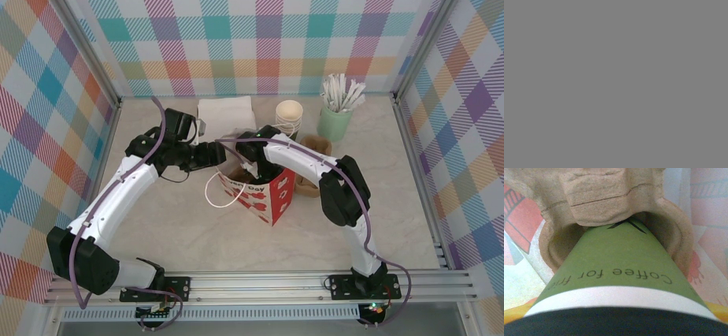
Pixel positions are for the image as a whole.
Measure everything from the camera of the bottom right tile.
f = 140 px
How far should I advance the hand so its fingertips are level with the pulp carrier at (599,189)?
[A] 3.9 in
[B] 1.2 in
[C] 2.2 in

[B]

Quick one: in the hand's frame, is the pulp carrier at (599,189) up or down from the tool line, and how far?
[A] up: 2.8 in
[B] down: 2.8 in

[A]

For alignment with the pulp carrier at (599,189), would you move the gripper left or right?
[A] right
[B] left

[B]

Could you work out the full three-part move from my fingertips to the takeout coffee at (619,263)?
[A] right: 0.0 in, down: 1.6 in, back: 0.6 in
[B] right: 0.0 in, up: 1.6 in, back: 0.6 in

[B]

